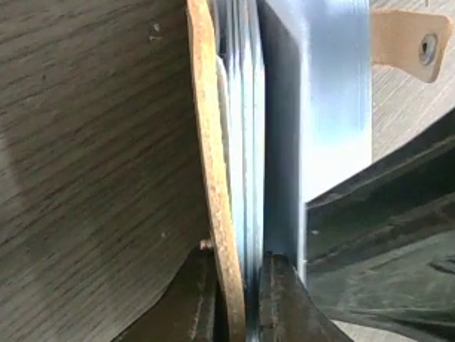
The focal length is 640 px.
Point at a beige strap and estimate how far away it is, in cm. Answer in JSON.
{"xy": [409, 31], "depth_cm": 21.7}
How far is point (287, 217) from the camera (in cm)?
14.1
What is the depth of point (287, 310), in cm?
10.3
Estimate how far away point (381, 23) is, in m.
0.224
